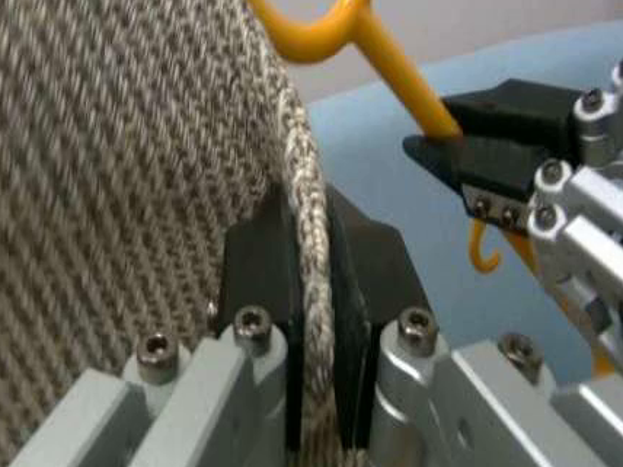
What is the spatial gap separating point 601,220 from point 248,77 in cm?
9.9

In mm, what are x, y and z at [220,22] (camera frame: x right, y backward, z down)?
(-26, -129, -45)

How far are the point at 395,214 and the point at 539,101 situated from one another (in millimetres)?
450

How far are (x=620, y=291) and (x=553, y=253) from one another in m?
0.020

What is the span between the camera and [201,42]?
0.422 ft

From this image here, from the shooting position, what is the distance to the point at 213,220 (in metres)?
0.136

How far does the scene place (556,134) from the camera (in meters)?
0.169

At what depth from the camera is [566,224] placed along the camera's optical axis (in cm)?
13.8

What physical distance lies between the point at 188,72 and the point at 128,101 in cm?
1.8

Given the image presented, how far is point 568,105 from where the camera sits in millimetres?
169

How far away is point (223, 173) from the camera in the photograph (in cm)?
13.4

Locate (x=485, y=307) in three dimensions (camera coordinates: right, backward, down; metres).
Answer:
(0.236, -0.675, 0.076)

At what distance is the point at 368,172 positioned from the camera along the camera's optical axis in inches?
23.99

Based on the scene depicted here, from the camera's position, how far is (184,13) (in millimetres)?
128

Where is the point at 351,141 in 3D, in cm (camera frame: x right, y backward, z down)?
(4.8, -60.4, -8.7)

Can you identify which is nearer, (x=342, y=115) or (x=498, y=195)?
(x=498, y=195)

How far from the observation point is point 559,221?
0.141m

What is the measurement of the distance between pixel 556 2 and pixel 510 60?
22.8 centimetres

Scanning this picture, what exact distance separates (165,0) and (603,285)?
0.423 feet

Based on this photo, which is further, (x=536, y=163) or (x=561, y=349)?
(x=561, y=349)
